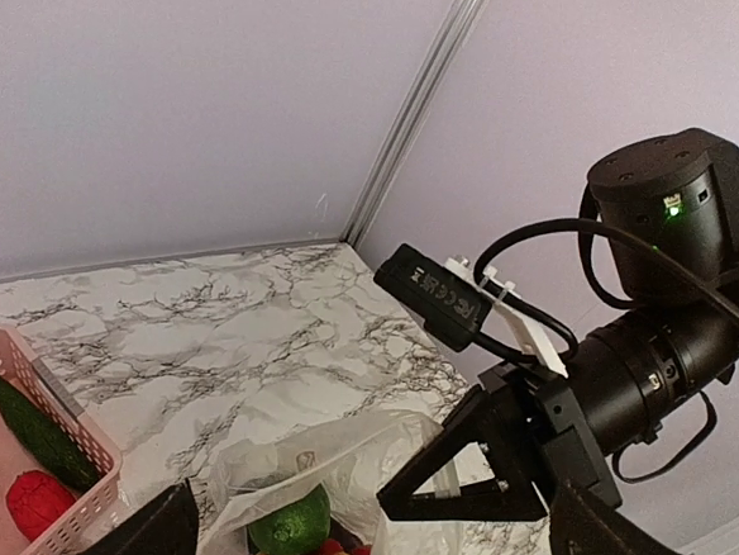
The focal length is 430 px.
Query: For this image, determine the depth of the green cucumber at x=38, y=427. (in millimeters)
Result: 307 millimeters
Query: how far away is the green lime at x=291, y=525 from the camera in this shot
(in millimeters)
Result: 260 millimeters
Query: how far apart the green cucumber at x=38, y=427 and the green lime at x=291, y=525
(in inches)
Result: 10.6 inches
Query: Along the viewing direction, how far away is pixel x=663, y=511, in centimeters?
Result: 48.2 centimeters
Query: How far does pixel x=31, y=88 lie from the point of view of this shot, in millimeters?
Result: 349 millimeters
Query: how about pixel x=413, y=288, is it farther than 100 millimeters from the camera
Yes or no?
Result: yes
